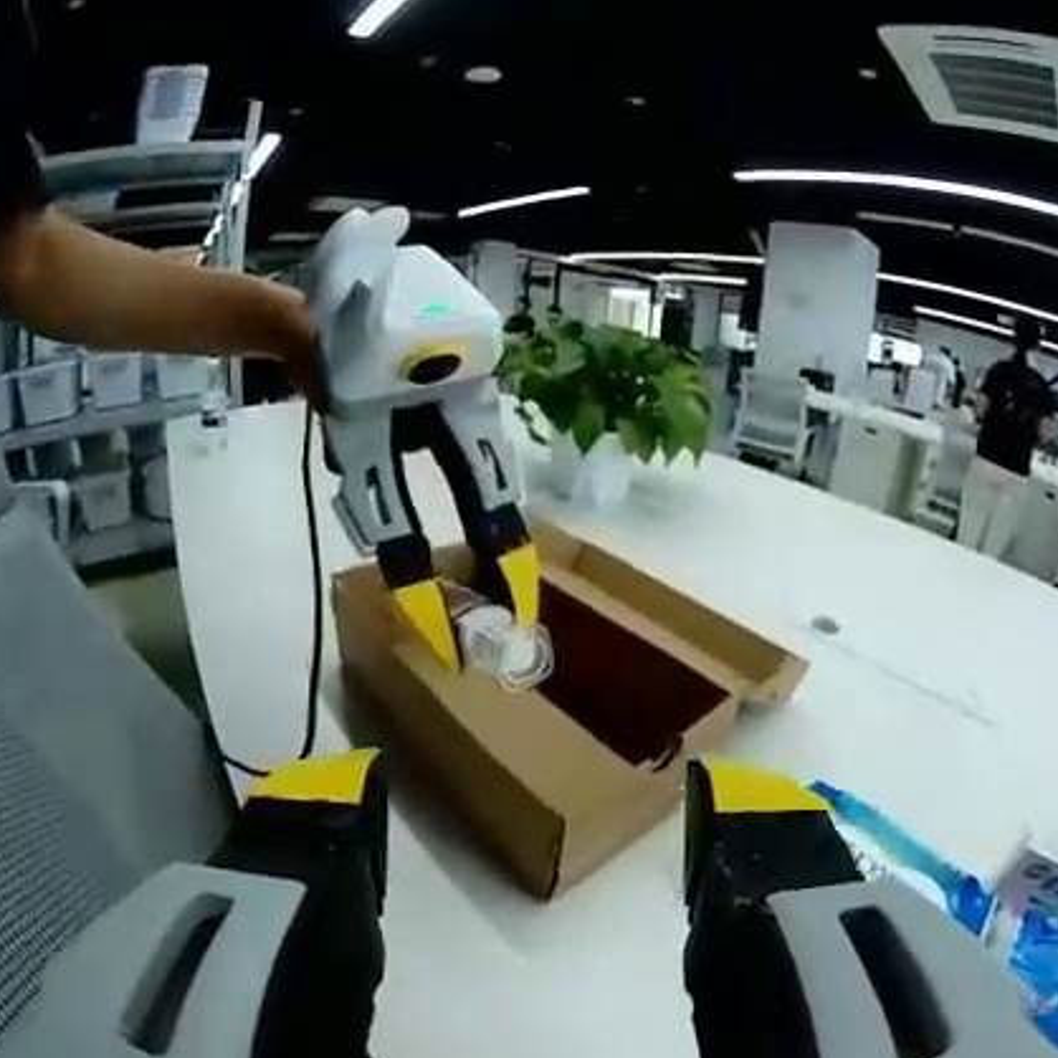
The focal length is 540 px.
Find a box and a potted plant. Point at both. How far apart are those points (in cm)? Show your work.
Box: pixel (558, 770), depth ≈ 35.2 cm
Potted plant: pixel (621, 396), depth ≈ 78.2 cm
Gap in the image plane ≈ 37.3 cm
Depth gap = 78.2 - 35.2 = 43.0 cm
Total distance = √(gap in the image plane² + depth gap²) = √(37.3² + 43.0²) = 56.9 cm
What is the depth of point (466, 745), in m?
0.28
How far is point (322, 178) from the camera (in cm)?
442.2
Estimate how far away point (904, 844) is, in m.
0.23
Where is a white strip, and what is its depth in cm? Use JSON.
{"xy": [558, 193], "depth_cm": 492.0}
